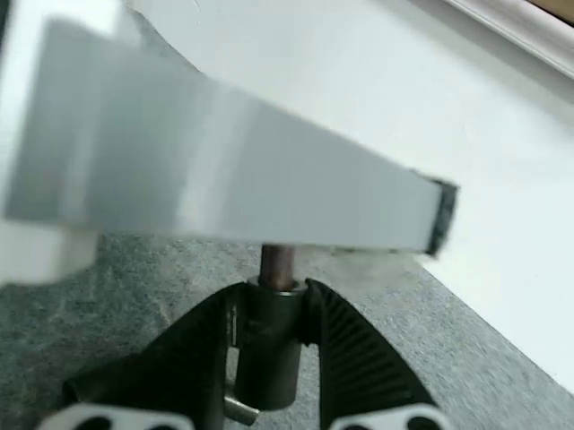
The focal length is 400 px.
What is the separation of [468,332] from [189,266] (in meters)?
0.287

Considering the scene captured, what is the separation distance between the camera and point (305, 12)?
48.8 centimetres

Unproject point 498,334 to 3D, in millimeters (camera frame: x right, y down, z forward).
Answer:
(214, 127, 433)

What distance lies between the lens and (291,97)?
20.43 inches

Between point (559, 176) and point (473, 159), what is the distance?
7.7 cm

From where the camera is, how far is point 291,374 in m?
0.127

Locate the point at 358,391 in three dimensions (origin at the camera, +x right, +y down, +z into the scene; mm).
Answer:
(12, 36, 83)

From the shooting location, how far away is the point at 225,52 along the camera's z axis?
0.562m

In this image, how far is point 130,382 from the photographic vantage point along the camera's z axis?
78 millimetres

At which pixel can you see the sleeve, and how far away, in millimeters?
[270,350], 122 millimeters

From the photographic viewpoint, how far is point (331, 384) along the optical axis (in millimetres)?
86

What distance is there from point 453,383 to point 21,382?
11.88 inches

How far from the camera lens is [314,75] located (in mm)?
496

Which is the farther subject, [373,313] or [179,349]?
[373,313]

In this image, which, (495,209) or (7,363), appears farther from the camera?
(495,209)

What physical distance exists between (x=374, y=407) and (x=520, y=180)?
15.30 inches

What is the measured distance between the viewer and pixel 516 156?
1.307 feet

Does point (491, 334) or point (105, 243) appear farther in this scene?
point (491, 334)
